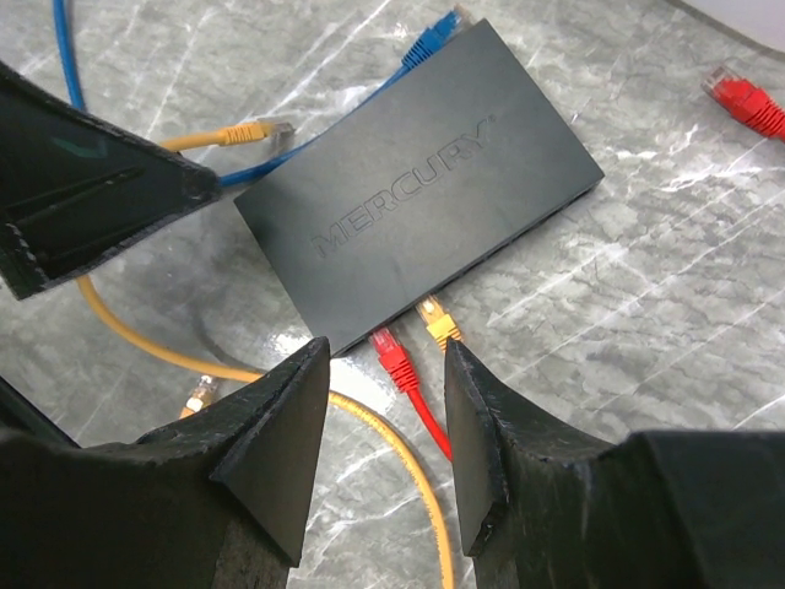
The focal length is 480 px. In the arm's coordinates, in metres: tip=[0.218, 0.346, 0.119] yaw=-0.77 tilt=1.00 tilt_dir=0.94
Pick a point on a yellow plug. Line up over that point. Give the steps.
Yellow plug: at (439, 324)
Spot straight below the gripper: (435, 348)
Error right in the picture ≈ 0.004 m
Error up in the picture ≈ 0.011 m
Picture right, in the arm's axes = (cos(yaw), sin(yaw)) = (cos(-0.77), sin(-0.77)) = (0.718, -0.696)
Picture up, in the arm's axes = (-sin(yaw), cos(yaw)) = (0.696, 0.718)
Move = error right × picture right + error up × picture up = 0.004 × (0.718, -0.696) + 0.011 × (0.696, 0.718) = (0.011, 0.005) m
New position = tip + move = (0.218, 0.346) + (0.011, 0.005) = (0.229, 0.351) m
Length of the move = √(0.011² + 0.005²) = 0.012 m
Lined up before moving (within 0.02 m)? 0.012 < 0.02, so yes
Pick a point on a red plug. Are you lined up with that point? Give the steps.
Red plug: at (748, 103)
Spot straight below the gripper: (435, 348)
Error right in the picture ≈ 0.152 m
Error up in the picture ≈ 0.115 m
Picture right, in the arm's axes = (cos(yaw), sin(yaw)) = (cos(-0.77), sin(-0.77)) = (0.718, -0.696)
Picture up, in the arm's axes = (-sin(yaw), cos(yaw)) = (0.696, 0.718)
Move = error right × picture right + error up × picture up = 0.152 × (0.718, -0.696) + 0.115 × (0.696, 0.718) = (0.189, -0.023) m
New position = tip + move = (0.218, 0.346) + (0.189, -0.023) = (0.407, 0.323) m
Length of the move = √(0.189² + (-0.023)²) = 0.190 m
Lined up (within 0.02 m)? 0.190 ≥ 0.02, so no
